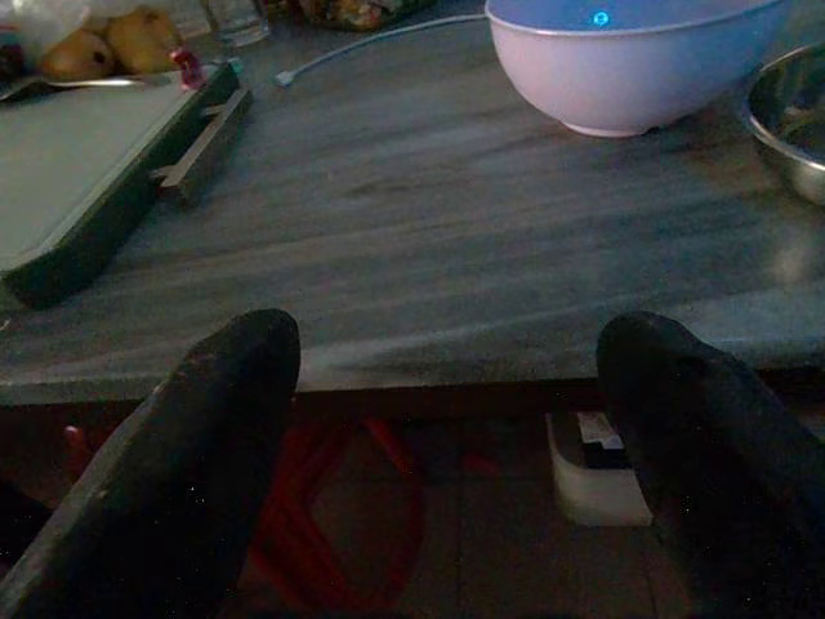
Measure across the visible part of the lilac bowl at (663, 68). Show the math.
True size ≈ 10.3 cm
Endpoints: (503, 68), (752, 68)
Apparent size = 752 - 503 = 249 px
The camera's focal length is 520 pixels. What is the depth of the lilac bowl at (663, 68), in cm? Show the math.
Distance = focal length × true size / apparent size = 520 × 10.3 / 249 = 21.5 cm
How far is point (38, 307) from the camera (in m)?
0.234
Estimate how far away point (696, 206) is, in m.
0.205
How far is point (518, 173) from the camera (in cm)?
24.4
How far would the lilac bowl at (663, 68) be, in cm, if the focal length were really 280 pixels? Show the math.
Distance = focal length × true size / apparent size = 280 × 10.3 / 249 = 11.6 cm
